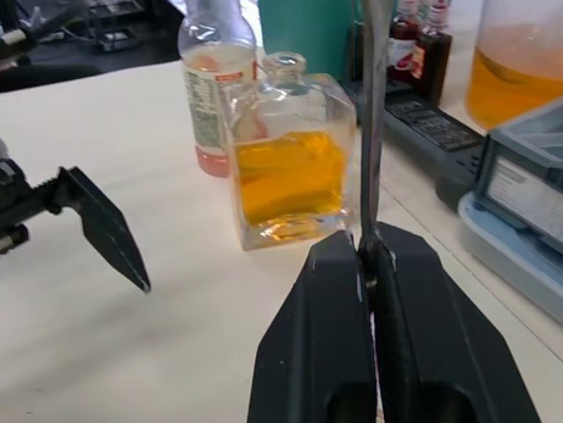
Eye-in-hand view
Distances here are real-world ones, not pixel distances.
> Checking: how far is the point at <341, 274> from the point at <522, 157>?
From the point at <341, 274> to the point at <522, 157> it is 30 cm.
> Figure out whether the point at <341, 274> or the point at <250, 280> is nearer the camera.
Of the point at <250, 280> and the point at <341, 274>, the camera is closer to the point at <341, 274>.
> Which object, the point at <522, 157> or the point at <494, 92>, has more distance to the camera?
Of the point at <522, 157> and the point at <494, 92>, the more distant from the viewpoint is the point at <494, 92>.
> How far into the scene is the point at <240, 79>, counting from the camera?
In this image, the depth of the point at <240, 79> is roughly 40 cm.
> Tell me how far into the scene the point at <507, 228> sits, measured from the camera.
From the lens, the point at <507, 228> is about 35 cm away.
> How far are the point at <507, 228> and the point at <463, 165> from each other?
From the point at <507, 228> to the point at <463, 165> it is 8 cm.
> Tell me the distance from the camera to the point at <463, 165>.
Relative to the camera, the point at <463, 165> sits at a depth of 41 cm.
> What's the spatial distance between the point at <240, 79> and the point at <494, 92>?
Straight-line distance, the point at <240, 79> to the point at <494, 92>: 27 cm.
